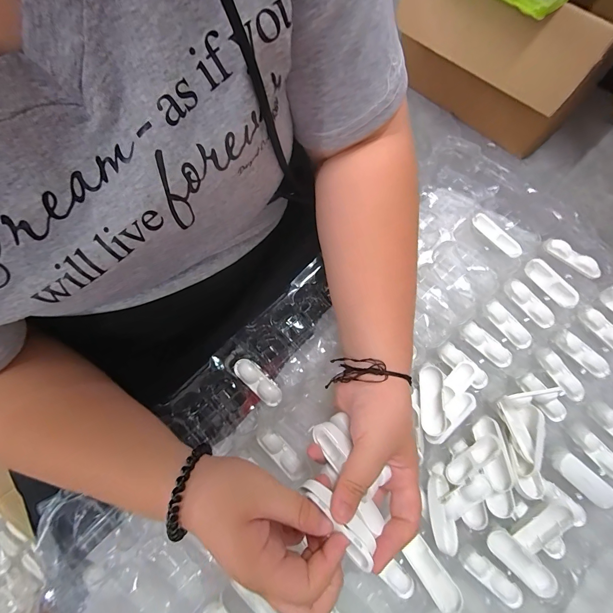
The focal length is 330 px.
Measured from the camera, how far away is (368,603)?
0.316m

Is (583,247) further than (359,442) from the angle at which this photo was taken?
Yes

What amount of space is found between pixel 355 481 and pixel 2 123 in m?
0.284

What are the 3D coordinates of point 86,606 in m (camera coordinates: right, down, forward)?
(-0.187, 0.254, 0.277)

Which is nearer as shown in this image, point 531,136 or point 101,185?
point 101,185

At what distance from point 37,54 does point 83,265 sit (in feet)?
0.341

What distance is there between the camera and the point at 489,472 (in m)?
0.311

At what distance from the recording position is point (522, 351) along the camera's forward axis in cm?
34.3

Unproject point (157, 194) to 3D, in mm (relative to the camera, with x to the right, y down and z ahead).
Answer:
(-90, -67, 196)

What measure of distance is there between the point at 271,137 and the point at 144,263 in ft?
0.415

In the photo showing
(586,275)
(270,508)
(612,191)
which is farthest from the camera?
(612,191)

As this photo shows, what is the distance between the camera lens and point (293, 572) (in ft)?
0.697

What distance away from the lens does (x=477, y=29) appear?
3.454 feet

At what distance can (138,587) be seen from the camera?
292 mm

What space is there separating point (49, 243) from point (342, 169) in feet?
0.728

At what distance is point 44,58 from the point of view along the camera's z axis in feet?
0.496

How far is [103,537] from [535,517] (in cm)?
40.5

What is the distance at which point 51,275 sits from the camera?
0.643 ft

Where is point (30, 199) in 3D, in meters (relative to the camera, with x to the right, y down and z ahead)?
(-0.147, -0.057, 0.174)

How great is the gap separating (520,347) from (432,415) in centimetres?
11.9

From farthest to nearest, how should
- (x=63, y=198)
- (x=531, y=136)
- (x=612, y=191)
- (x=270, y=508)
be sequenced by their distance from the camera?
(x=612, y=191) → (x=531, y=136) → (x=270, y=508) → (x=63, y=198)

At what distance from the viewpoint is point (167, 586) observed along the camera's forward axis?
11.69 inches

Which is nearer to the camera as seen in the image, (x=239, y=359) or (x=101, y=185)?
(x=101, y=185)
